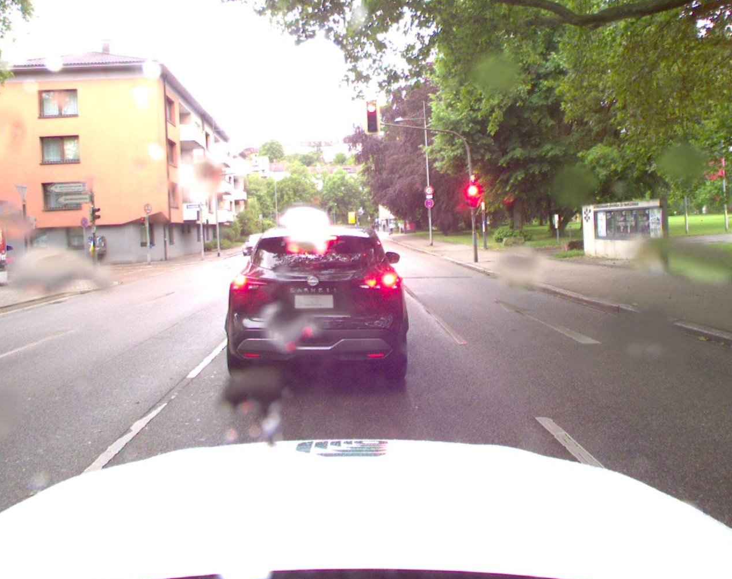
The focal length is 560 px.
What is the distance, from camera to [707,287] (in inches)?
443

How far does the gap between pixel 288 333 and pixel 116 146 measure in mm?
31863

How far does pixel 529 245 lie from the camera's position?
2972 cm

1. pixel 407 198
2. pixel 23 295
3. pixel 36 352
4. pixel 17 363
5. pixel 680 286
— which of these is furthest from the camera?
pixel 407 198

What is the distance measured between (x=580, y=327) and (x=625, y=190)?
1149 inches

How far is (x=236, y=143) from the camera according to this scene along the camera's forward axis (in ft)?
207

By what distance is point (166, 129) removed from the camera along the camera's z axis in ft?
112

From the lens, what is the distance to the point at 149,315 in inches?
430

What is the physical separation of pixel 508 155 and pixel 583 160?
396 centimetres

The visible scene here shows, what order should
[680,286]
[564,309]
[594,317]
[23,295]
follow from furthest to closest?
[23,295], [680,286], [564,309], [594,317]

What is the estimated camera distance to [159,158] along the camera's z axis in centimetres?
3261

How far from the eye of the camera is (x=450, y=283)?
619 inches

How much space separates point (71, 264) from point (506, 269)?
26508 mm

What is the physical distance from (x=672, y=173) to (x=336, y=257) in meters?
15.6

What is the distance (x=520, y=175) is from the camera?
32130 mm

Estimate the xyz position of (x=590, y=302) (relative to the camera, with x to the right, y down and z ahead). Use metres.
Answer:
(4.42, 0.21, 11.52)

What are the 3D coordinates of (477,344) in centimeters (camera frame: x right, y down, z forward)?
(145, 69, 768)

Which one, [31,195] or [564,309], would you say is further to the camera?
[31,195]

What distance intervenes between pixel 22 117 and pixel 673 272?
3429 cm

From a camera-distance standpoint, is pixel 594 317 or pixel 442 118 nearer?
pixel 594 317

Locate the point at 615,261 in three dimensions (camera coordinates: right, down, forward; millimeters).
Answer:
(7452, -903, 17447)

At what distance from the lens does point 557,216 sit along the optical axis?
37547mm

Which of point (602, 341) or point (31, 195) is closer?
point (602, 341)
